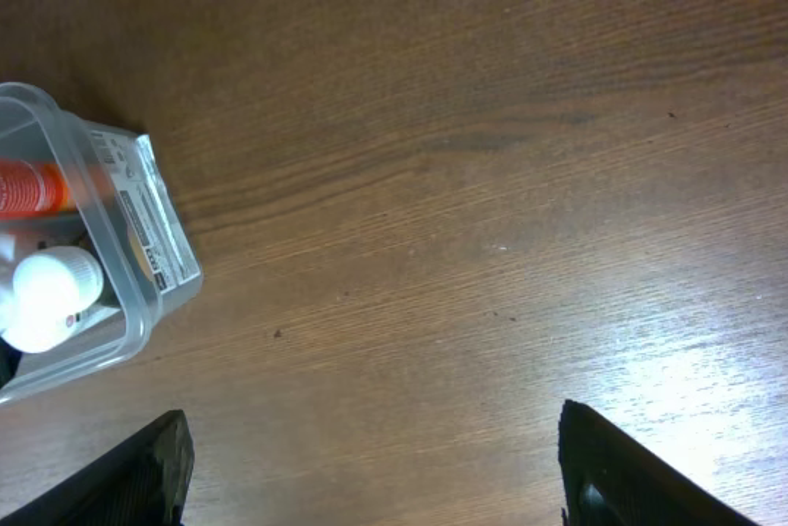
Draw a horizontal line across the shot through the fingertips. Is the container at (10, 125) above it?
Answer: yes
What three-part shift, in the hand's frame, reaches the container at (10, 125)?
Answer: left: 0.163 m, then up: 0.038 m, then forward: 0.154 m
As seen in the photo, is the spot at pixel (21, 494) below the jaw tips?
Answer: yes
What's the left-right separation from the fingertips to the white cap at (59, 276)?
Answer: left: 0.128 m
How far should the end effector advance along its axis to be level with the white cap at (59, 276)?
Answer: approximately 0.110 m
